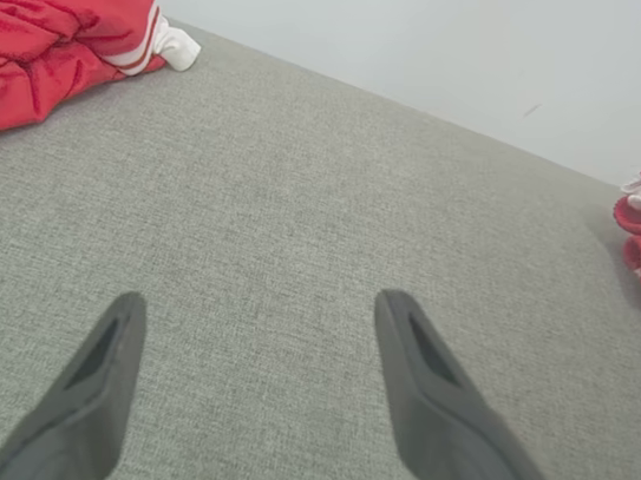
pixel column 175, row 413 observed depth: 7 inches
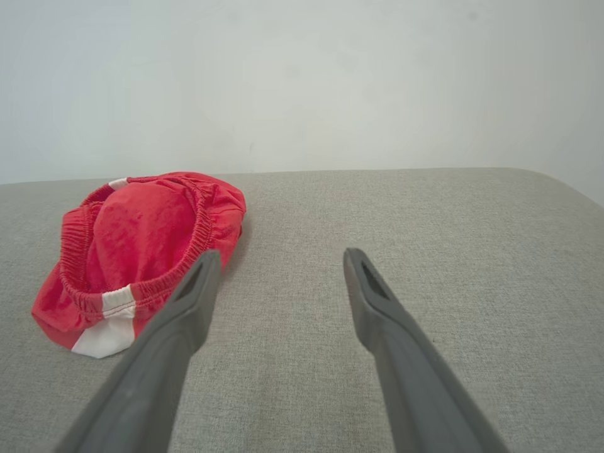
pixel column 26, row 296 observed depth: 10 inches
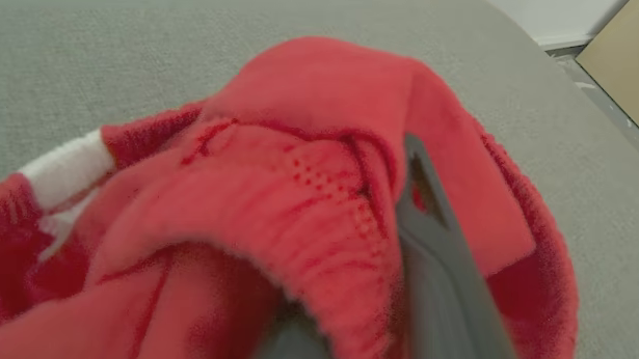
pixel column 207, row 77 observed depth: 14 inches
